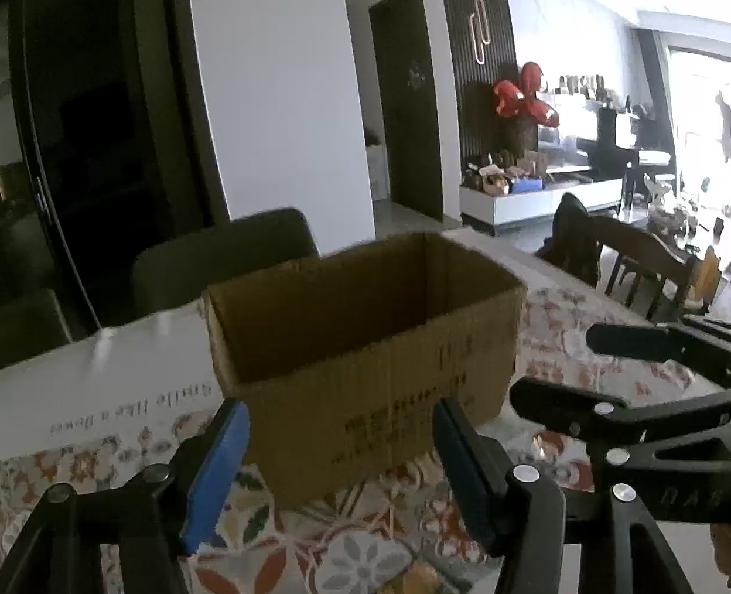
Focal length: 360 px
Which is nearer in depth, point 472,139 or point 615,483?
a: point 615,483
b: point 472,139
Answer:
a
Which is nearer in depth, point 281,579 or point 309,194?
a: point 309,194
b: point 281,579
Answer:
b
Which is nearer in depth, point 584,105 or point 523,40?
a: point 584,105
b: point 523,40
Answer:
b
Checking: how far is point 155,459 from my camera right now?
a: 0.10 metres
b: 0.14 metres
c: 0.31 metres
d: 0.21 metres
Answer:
c
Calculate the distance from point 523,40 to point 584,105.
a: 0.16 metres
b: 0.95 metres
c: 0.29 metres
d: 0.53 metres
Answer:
b
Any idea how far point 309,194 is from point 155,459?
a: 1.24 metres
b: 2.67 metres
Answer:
a
